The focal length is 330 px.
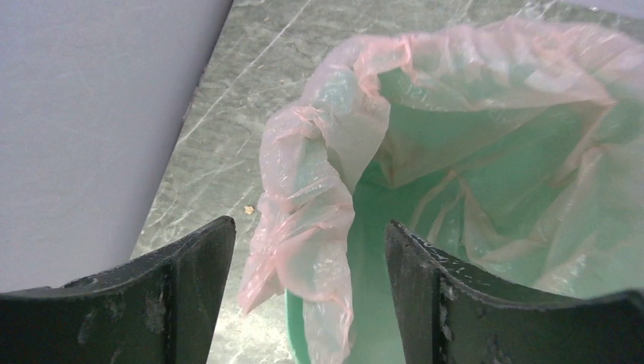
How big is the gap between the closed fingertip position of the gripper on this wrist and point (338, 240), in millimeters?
43

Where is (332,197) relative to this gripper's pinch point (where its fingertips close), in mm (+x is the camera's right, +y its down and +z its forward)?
(12, -10, 36)

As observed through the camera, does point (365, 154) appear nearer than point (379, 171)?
Yes

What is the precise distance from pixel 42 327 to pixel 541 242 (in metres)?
0.297

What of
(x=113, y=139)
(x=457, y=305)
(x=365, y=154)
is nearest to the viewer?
(x=457, y=305)

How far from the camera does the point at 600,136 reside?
0.631 feet

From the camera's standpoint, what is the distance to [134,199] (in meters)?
0.460

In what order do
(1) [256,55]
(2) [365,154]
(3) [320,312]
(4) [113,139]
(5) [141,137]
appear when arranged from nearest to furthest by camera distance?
(3) [320,312], (2) [365,154], (4) [113,139], (5) [141,137], (1) [256,55]

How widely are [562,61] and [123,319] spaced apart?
223 millimetres

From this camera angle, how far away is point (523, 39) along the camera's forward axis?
17.9 centimetres

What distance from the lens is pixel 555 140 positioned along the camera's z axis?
0.225 m

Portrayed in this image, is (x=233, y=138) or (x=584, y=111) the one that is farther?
(x=233, y=138)

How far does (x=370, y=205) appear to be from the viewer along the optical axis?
0.371 meters

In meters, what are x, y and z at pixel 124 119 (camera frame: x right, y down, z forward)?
(-0.242, -0.080, 0.402)

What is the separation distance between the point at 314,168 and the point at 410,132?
13.7 centimetres

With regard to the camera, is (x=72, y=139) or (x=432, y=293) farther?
(x=72, y=139)

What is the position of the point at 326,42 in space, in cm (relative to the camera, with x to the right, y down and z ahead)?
(0.7, -20.8, 48.1)

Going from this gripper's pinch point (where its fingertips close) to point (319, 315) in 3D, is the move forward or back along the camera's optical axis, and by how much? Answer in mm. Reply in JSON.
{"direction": "forward", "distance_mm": 27}

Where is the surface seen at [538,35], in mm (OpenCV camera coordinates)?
(120, -82, 179)

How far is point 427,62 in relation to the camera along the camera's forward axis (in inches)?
7.19

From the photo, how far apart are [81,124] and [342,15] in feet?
1.212

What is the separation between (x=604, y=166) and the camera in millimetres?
192

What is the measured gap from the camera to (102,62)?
34.5cm

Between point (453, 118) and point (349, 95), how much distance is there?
0.108 m

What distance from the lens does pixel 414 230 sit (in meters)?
0.355

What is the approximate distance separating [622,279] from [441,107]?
0.143 m

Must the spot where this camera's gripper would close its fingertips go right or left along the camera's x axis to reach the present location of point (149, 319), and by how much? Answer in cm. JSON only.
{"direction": "left", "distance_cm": 3.4}
